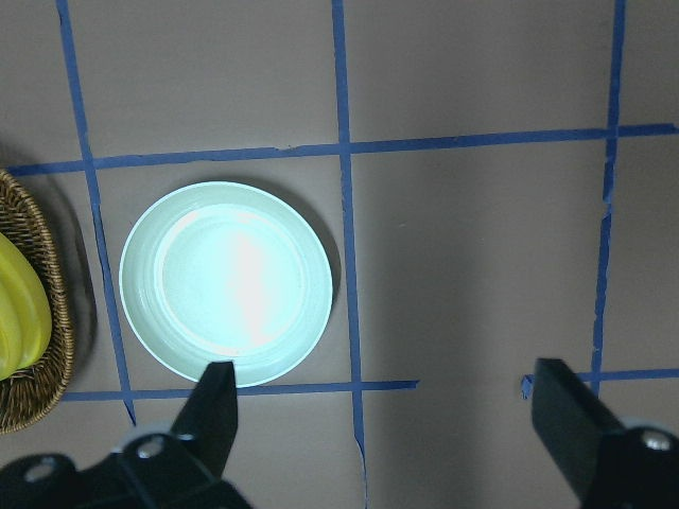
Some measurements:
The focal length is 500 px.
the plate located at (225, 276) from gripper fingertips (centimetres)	33.9
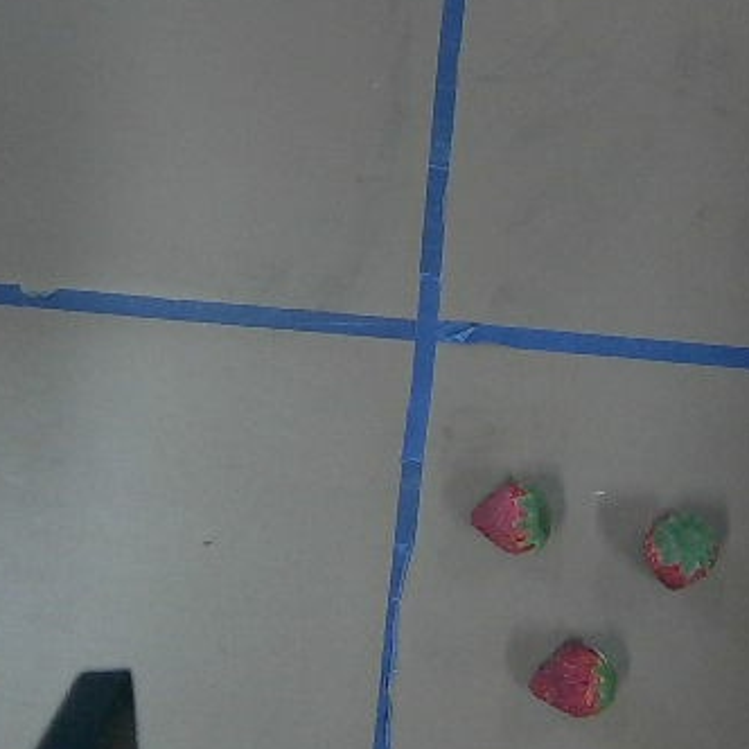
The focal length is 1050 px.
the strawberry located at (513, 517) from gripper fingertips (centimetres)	31.2
